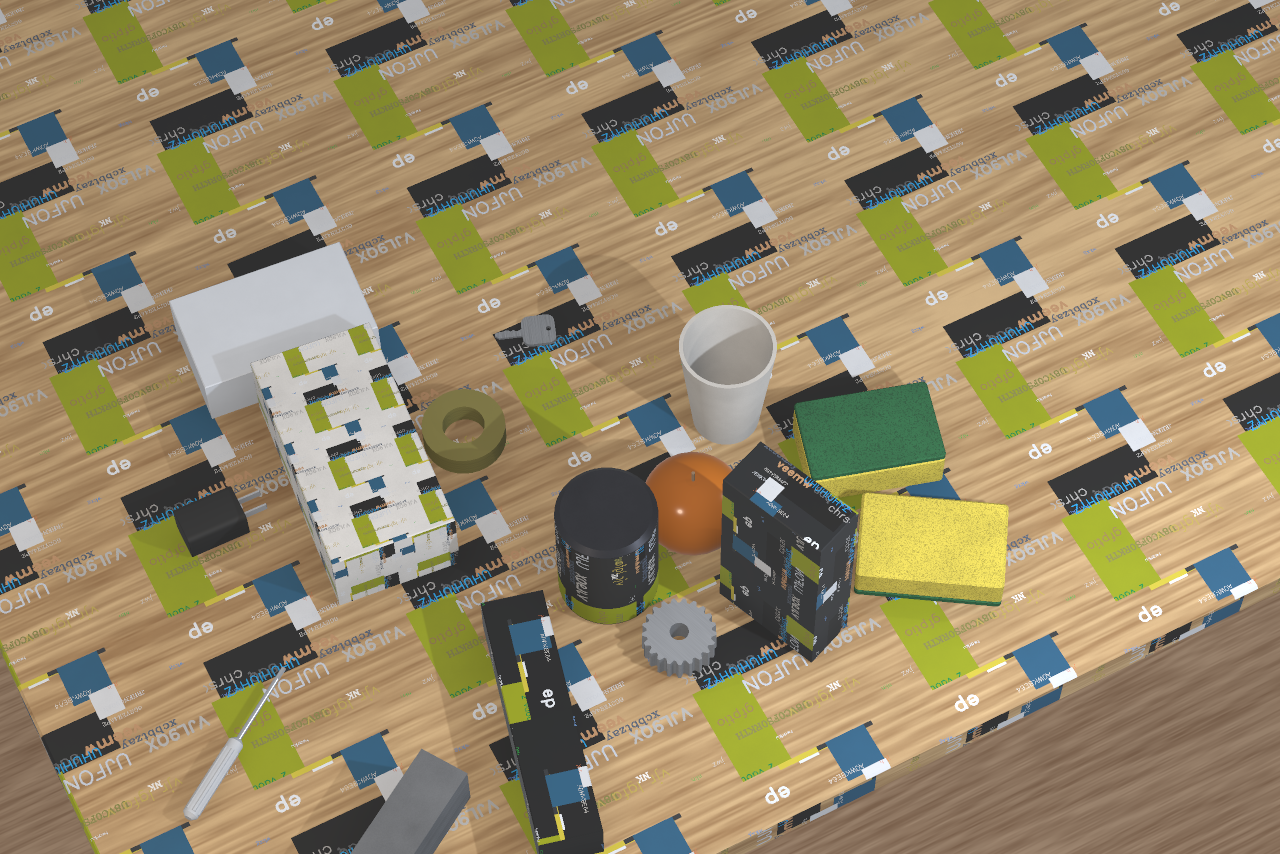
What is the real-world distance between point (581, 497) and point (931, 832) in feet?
3.385

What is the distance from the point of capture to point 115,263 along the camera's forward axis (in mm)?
2504

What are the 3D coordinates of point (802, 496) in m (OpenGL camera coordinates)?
(0.112, -0.048, -2.197)

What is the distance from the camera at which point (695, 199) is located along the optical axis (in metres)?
2.531

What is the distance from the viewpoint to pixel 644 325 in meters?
2.471

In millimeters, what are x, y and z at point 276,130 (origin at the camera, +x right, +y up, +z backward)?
(-293, 239, -2568)

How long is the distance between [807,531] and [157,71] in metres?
0.749

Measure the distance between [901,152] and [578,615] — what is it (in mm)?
488

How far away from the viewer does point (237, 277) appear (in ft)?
8.010

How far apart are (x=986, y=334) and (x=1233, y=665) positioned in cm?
93.0

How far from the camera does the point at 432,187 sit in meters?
2.539

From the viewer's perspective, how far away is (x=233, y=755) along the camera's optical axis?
7.472 feet

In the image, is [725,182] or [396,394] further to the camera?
[725,182]

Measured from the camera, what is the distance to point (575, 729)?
225.5cm

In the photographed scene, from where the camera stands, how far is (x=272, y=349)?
2408 mm

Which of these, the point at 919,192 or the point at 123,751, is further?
the point at 919,192
